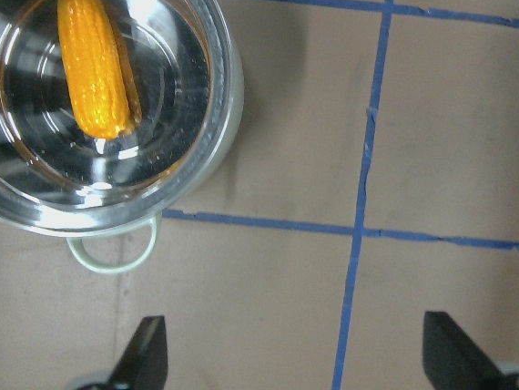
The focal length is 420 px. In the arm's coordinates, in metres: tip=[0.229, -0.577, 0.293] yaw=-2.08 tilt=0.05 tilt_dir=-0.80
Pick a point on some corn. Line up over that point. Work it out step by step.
Corn: pixel (91, 46)
Where the gripper would land: (269, 213)
Gap right in the image ~ -0.147 m
Gap up in the image ~ 0.157 m
Image right, in the arm's axes = (cos(yaw), sin(yaw)) = (cos(-2.08), sin(-2.08)) = (-0.487, -0.873)
Image up, in the arm's axes = (-sin(yaw), cos(yaw)) = (0.873, -0.487)
Move = gap right * image right + gap up * image up = -0.147 * (-0.487, -0.873) + 0.157 * (0.873, -0.487) = (0.209, 0.052) m
Goal = tip + move = (0.229, -0.577) + (0.209, 0.052) = (0.438, -0.525) m
Distance to move = sqrt(0.209**2 + 0.052**2) = 0.215 m
Already lined up (within 0.02 m)? 0.215 >= 0.02, so no
